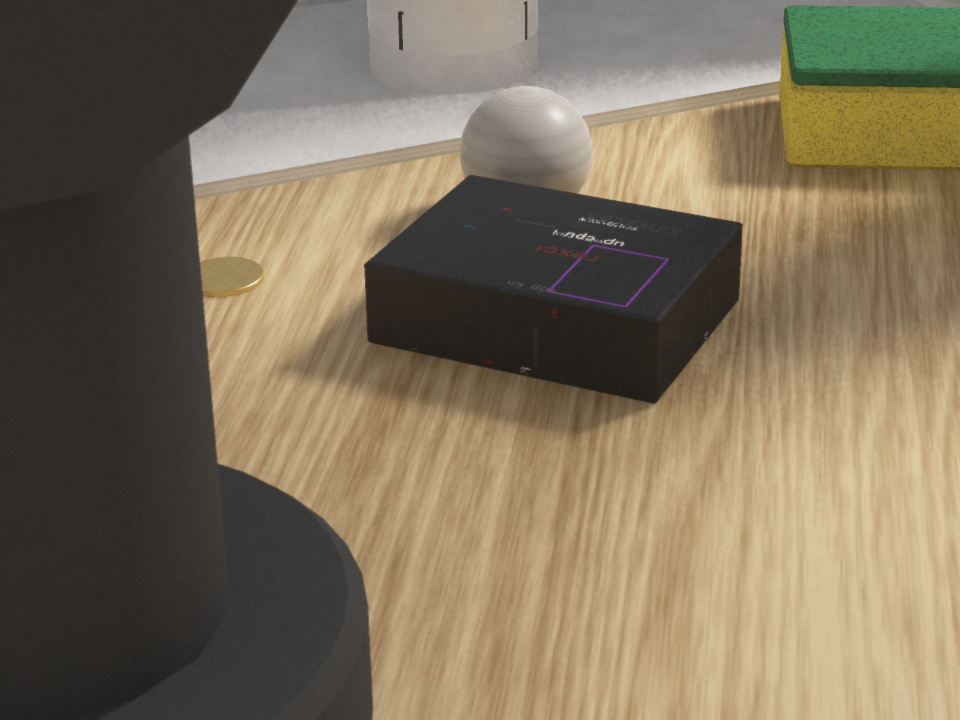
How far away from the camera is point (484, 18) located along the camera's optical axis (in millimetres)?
751

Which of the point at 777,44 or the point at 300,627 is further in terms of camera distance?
the point at 777,44

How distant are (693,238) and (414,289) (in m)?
0.08

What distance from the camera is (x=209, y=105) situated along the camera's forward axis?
1.103ft

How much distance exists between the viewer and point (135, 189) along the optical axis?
1.191ft

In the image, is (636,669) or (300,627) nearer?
(300,627)

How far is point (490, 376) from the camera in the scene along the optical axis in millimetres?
586

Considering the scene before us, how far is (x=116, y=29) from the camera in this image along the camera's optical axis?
0.32m

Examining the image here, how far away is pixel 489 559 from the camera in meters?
0.51

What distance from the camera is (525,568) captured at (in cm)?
50.2

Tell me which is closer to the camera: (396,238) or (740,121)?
(396,238)

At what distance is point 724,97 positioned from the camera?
76.3cm

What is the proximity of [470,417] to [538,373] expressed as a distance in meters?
0.03

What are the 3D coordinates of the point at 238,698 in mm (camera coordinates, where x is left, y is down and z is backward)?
(47, 65, -403)

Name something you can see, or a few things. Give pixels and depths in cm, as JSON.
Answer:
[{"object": "box", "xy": [556, 286], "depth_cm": 57.6}, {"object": "ball", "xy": [528, 140], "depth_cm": 65.1}]

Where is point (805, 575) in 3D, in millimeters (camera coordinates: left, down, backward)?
(-78, 51, -498)

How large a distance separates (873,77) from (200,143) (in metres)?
0.23

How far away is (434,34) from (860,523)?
303 mm
